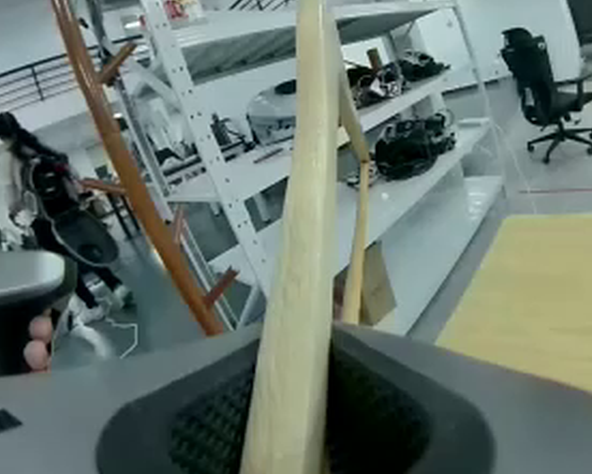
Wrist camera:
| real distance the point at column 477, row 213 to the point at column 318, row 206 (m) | 1.97 |
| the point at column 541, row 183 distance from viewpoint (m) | 1.95 |
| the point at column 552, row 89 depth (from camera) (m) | 1.87 |
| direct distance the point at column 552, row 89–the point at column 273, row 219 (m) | 2.50 |
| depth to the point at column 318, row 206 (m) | 0.10 |
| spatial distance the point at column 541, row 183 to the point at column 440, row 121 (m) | 0.89 |
